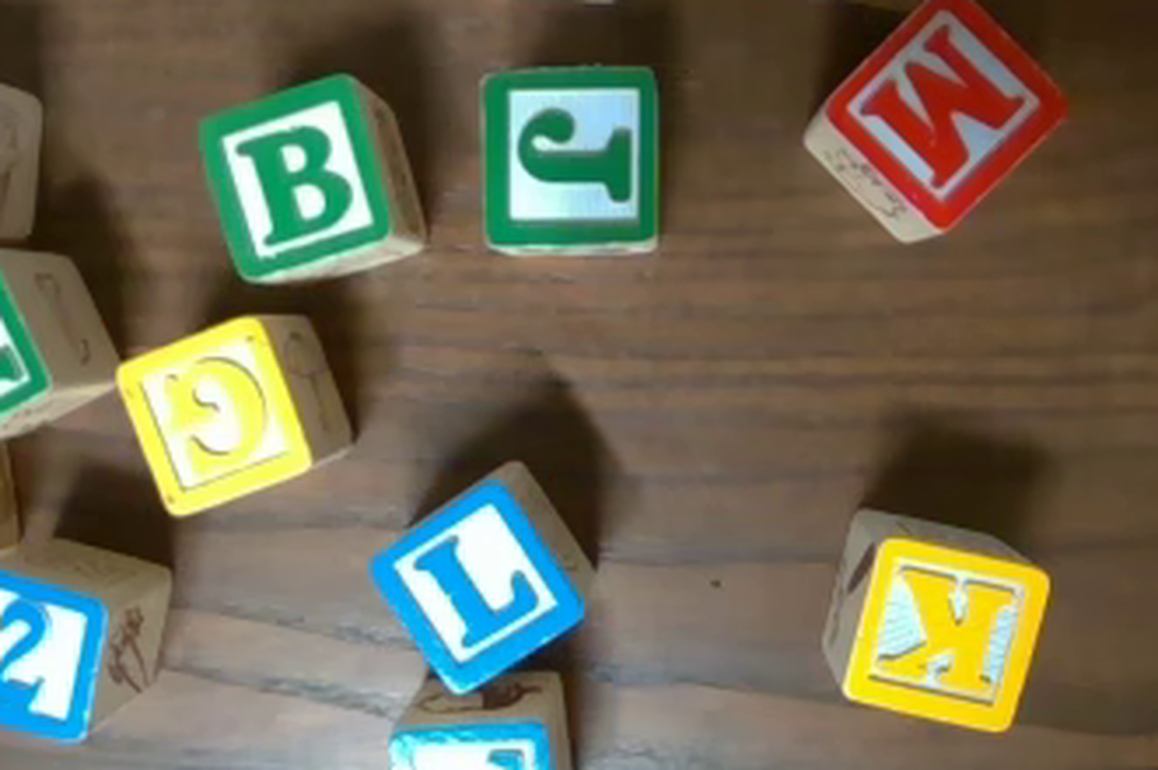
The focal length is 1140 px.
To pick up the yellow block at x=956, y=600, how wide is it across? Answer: 1.2 inches.
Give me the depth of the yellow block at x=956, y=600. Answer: 7.8 inches.
